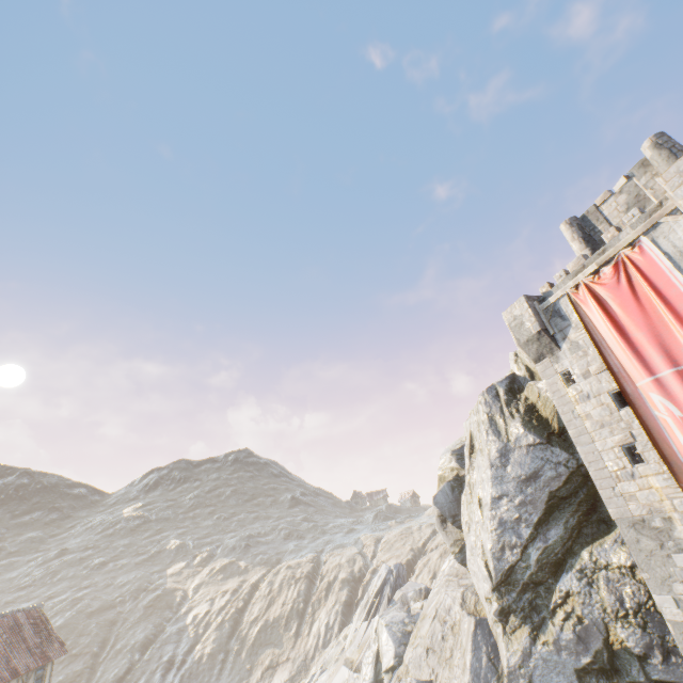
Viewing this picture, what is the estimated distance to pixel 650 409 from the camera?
11.6 meters

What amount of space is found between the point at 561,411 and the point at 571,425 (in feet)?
2.14

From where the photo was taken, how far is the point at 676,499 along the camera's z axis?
11.0 m

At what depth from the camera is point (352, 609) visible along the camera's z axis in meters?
43.4

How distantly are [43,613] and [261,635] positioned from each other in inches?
1077

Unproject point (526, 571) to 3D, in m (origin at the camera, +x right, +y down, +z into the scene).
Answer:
(8.70, 10.81, 16.05)

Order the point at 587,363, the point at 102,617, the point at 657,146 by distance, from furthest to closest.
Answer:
the point at 102,617 → the point at 657,146 → the point at 587,363

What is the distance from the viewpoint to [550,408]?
17.5m

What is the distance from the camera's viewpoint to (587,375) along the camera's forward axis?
44.9ft

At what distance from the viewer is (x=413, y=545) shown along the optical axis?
53312mm

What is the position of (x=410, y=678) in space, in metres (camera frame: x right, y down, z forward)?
(4.16, 20.37, 20.66)

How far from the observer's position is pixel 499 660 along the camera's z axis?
18.4m

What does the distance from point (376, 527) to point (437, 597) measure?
52629mm

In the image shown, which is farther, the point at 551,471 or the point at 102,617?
the point at 102,617

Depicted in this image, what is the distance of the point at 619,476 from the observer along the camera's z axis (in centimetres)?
1255

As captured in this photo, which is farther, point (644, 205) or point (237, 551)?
point (237, 551)

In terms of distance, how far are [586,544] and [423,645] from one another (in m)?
15.4

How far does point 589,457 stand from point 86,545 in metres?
98.8

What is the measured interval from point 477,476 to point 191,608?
52.5 m

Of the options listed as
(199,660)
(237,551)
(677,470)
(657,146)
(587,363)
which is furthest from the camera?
(237,551)

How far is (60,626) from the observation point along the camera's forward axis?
1842 inches

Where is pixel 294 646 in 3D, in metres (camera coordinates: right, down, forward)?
(-5.54, 35.52, 39.81)
